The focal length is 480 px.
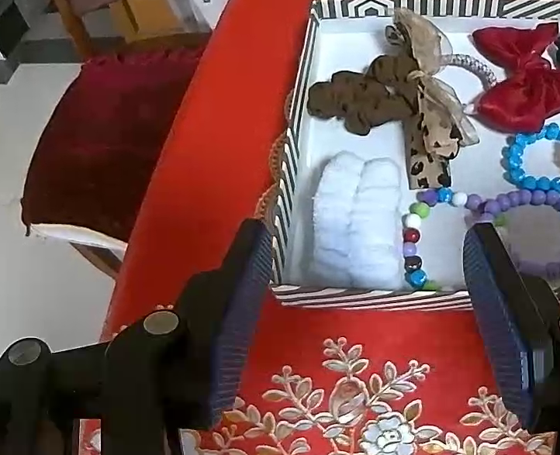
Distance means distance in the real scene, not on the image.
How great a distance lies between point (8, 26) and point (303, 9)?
193.3 cm

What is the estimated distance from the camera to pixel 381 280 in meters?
0.233

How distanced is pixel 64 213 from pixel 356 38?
591 mm

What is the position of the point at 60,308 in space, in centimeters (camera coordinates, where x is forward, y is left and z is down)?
(117.3, 58.6, 23.9)

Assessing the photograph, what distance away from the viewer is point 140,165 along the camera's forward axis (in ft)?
2.487

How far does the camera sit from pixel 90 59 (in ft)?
3.042

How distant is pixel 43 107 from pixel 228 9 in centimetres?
143.4

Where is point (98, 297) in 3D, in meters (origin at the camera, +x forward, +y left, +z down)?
(1.164, 0.465, 0.194)

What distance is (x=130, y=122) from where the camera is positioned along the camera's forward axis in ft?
2.655

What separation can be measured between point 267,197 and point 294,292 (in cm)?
8.5

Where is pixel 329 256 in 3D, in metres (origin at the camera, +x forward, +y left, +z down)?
(0.243, -0.025, 0.015)

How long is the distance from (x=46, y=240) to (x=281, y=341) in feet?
4.031

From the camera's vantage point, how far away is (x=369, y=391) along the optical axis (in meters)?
0.241

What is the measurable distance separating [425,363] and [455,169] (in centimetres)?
12.3

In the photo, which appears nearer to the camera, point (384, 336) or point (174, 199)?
point (384, 336)

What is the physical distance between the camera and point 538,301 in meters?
0.085

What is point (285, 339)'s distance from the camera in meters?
0.264

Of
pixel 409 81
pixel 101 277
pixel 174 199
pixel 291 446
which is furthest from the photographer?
pixel 101 277

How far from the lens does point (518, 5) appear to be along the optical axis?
298 millimetres

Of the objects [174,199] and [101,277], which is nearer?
[174,199]

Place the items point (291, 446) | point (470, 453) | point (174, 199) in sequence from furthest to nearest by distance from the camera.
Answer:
1. point (174, 199)
2. point (291, 446)
3. point (470, 453)

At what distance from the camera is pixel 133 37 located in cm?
135.6

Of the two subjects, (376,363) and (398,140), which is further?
(398,140)
